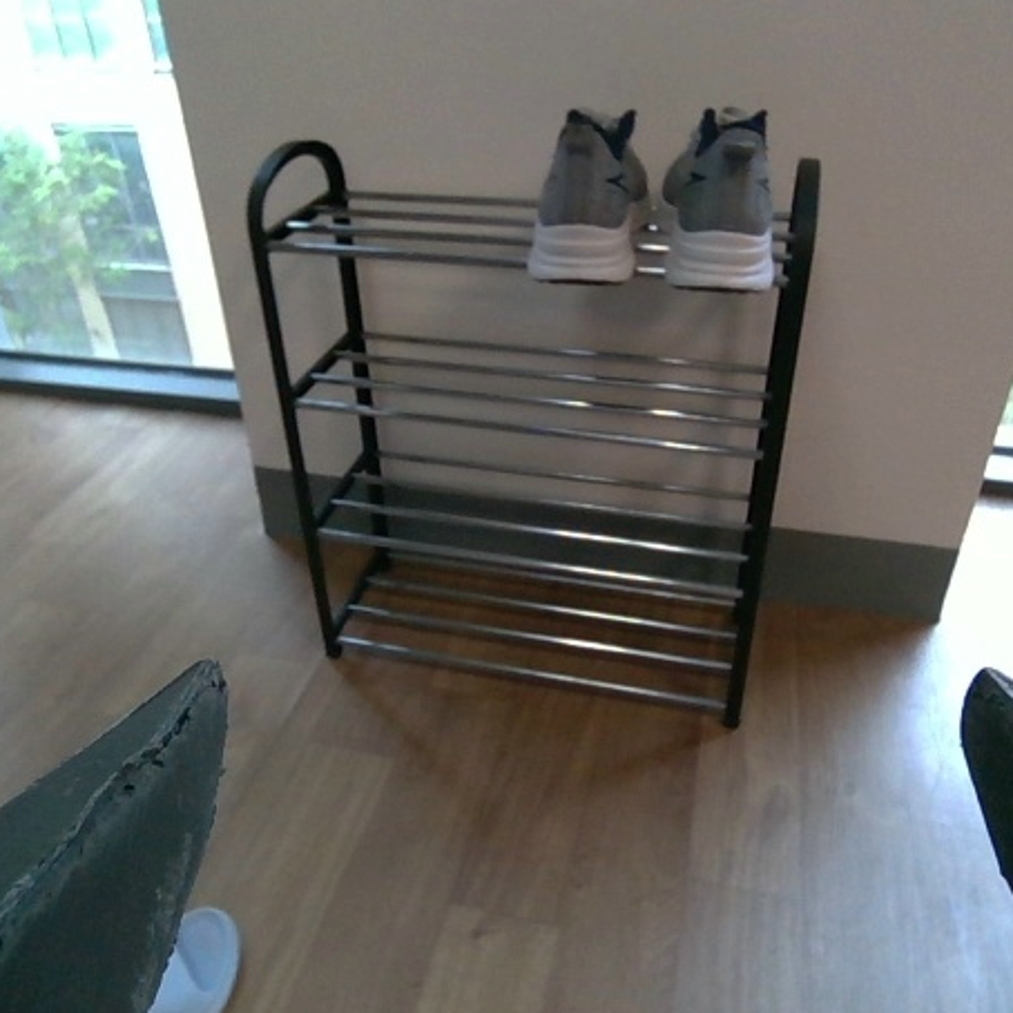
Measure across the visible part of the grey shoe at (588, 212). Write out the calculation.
True span ≈ 12.9 cm
Opposite edges: (578, 281), (602, 123)
Span in pixels = sqrt((602 - 578)^2 + (281 - 123)^2) = 160 px
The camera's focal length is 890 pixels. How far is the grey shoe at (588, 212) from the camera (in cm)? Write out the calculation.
Depth = focal length * true span / span in pixels = 890 * 12.9 / 160 = 71.8 cm
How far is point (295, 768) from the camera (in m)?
0.916
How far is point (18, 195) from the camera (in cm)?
160.9
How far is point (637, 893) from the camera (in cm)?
79.3
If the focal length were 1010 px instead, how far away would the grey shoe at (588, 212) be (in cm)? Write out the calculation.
Depth = focal length * true span / span in pixels = 1010 * 12.9 / 160 = 81.4 cm
